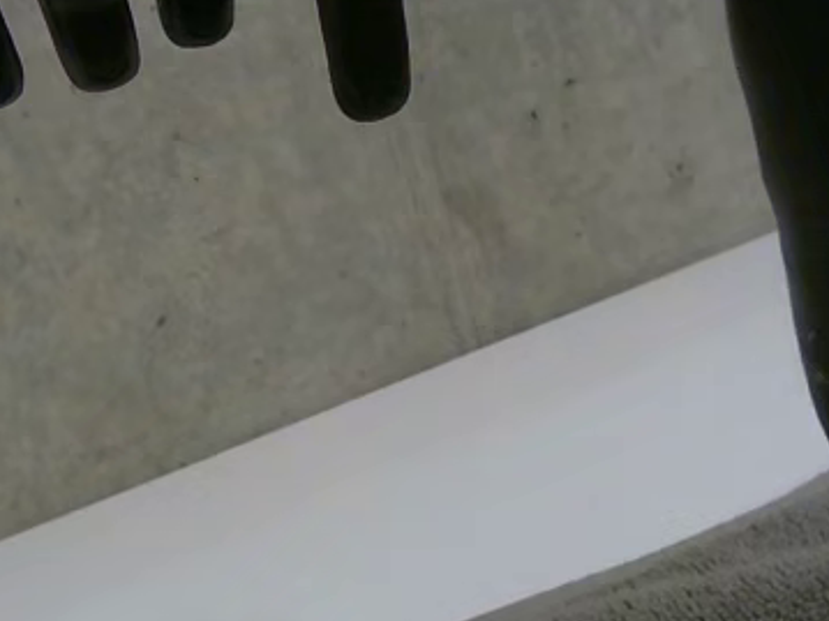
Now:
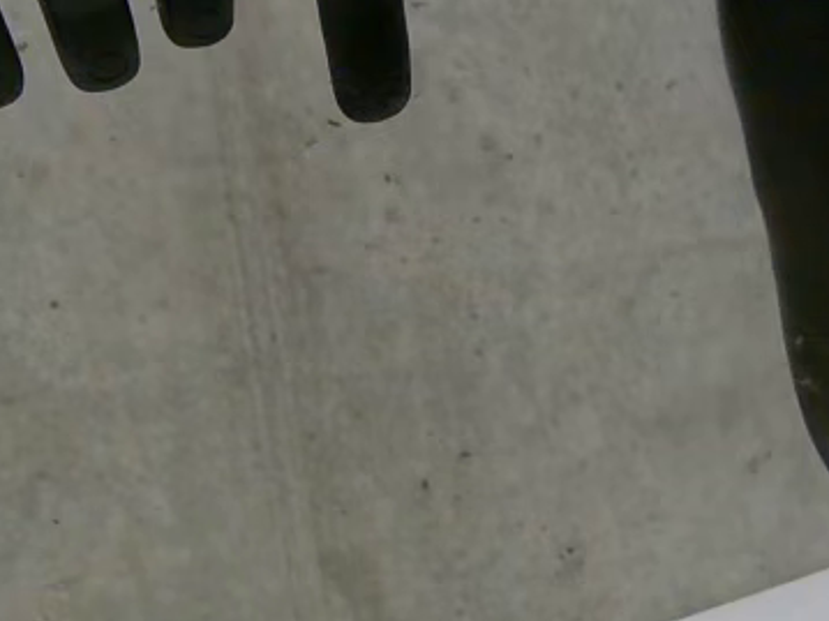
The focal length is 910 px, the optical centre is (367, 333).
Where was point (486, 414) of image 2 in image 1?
[587, 40]
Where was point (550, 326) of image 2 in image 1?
out of view
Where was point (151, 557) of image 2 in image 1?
[288, 205]
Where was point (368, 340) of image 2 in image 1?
out of view
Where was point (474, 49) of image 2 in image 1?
out of view
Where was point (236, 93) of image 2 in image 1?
out of view
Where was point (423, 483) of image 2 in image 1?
[532, 114]
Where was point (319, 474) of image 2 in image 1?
[433, 113]
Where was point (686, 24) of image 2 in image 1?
out of view
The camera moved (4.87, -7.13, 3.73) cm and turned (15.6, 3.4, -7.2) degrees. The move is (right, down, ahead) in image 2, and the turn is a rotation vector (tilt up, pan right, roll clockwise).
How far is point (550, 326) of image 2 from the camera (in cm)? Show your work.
Same point in image 1: out of view, so can't triangulate
Estimated depth ≈ 71.7 cm
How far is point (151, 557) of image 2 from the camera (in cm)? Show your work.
Same point in image 1: (288, 205)
Lens distortion: small
With the camera's turn undone = (288, 205) rotated by (-15.6, -3.4, 7.2) degrees = (234, 441)
Disparity in y = 441 - 557 = -116 px
Pixels from centre = 441 - 333 = 108 px
Depth = (focal length × move down - pixels from centre × move ahead) / disparity = (910 × (-7.13) - 108 × 3.73) / (-116) = (-6488.3 - 402.84) / (-116) = -6891.14 / (-116) = 59.4 cm
